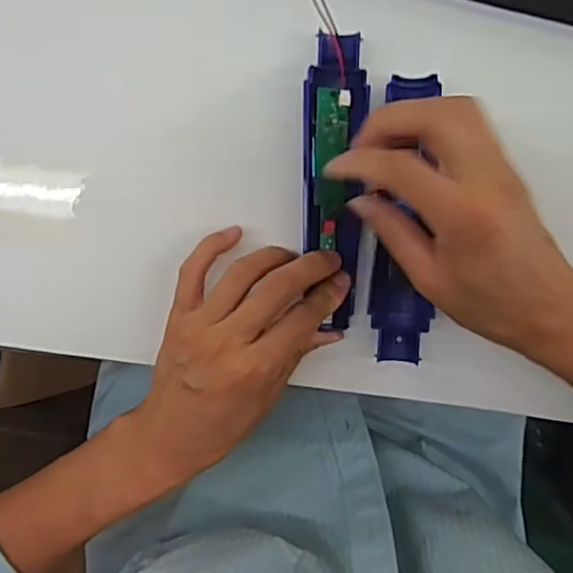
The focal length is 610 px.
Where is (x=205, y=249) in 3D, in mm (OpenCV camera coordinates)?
(-48, -22, 363)

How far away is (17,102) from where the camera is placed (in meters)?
0.386

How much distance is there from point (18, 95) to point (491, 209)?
29.4cm

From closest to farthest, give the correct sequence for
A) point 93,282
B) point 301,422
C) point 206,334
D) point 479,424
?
point 206,334 → point 93,282 → point 301,422 → point 479,424

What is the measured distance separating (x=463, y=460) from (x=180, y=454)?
0.886 feet

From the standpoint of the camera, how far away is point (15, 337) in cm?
40.6

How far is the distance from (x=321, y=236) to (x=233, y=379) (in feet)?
0.344

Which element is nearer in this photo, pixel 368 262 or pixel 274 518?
pixel 368 262

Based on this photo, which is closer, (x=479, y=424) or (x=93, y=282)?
(x=93, y=282)

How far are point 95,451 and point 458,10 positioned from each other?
1.143 ft

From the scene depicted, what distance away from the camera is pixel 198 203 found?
0.417m

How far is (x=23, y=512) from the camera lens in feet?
1.172

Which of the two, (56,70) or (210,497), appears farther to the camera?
(210,497)

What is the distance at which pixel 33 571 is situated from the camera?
0.358 metres

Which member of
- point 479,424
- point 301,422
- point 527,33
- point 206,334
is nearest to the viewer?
point 206,334

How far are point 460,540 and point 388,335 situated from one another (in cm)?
12.9

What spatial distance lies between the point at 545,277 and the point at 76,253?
0.956 feet

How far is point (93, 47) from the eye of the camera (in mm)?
387

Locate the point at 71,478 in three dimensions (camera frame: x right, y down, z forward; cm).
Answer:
(-12.5, 11.2, 35.7)

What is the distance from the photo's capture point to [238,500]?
44.1 cm

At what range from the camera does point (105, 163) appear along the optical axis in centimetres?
40.8

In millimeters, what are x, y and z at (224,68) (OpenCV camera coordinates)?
(-40, -140, 394)

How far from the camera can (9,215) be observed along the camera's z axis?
39.7cm
